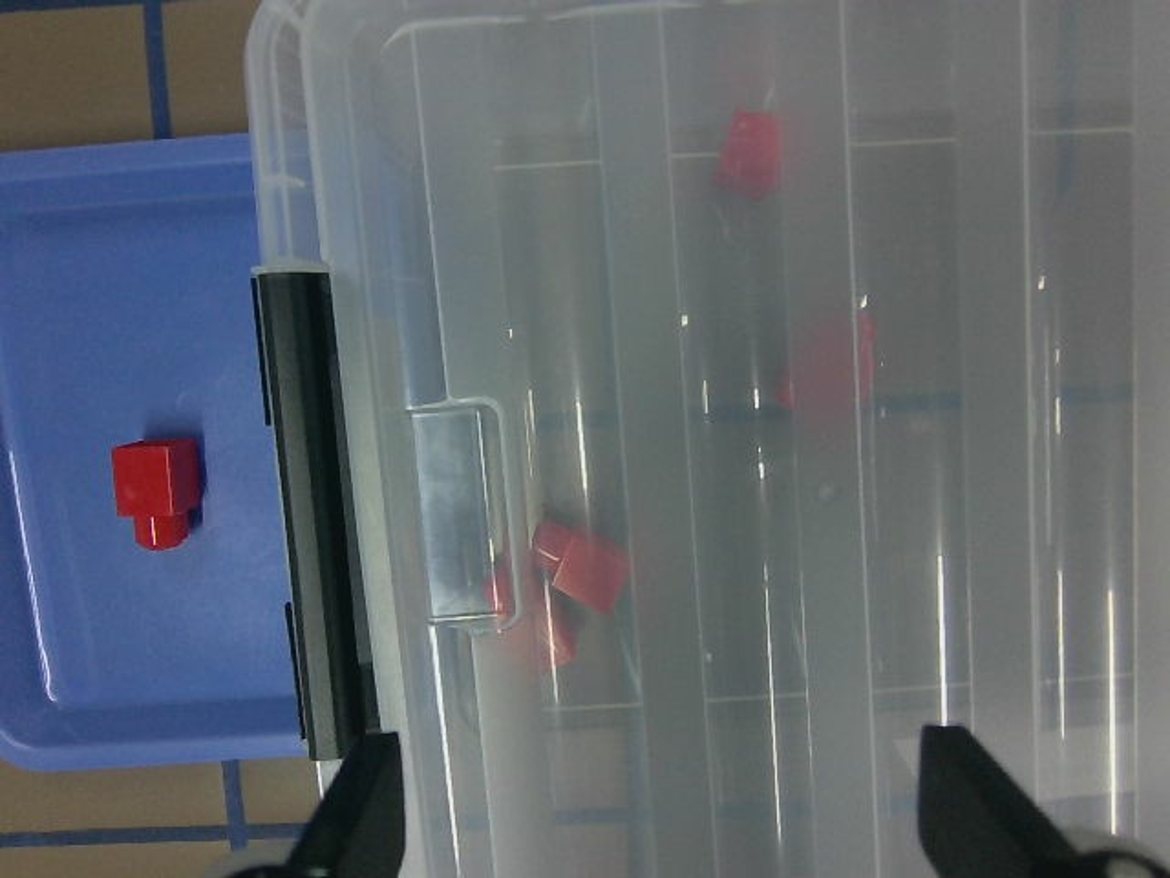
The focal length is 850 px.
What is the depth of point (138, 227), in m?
0.46
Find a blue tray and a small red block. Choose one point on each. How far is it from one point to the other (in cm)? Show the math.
Blue tray: pixel (112, 275), depth ≈ 46.0 cm
Small red block: pixel (154, 487), depth ≈ 44.5 cm
Offset in the image plane ≈ 11.9 cm
Depth offset = 46.0 - 44.5 = 1.5 cm
Total distance = sqrt(offset in the image plane^2 + depth offset^2) = sqrt(11.9^2 + 1.5^2) = 12.0 cm
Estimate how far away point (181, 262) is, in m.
0.46
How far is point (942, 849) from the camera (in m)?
0.14
